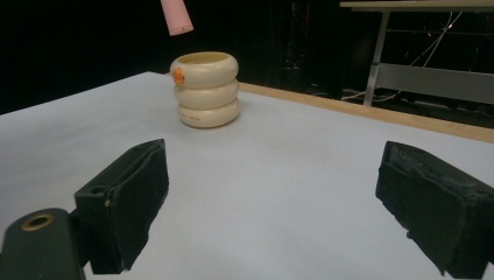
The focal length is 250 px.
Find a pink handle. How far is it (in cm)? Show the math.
Location: (178, 23)
Edge pixels: (165, 18), (186, 12)
Apparent size = sqrt((186 - 165)^2 + (18 - 12)^2) = 22 px
Physical size: about 2.8 cm
Depth = focal length * physical size / apparent size = 250 * 2.8 / 22 = 31.8 cm
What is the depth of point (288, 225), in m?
0.229
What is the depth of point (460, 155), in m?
0.309
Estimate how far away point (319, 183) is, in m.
0.277
